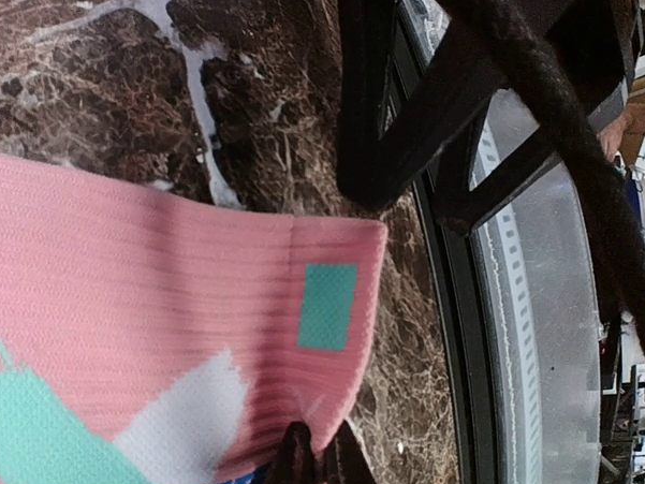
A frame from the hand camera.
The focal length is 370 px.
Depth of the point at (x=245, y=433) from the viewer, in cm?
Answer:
Approximately 8.3 cm.
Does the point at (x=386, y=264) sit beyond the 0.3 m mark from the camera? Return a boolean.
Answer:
false
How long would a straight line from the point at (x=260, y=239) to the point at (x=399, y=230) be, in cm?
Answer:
Straight line: 7.2 cm.
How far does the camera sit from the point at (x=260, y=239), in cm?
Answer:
It's roughly 10.0 cm from the lens.
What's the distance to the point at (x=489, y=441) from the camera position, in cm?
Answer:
About 17.8 cm.
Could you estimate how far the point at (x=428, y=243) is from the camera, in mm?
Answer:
165 mm from the camera.
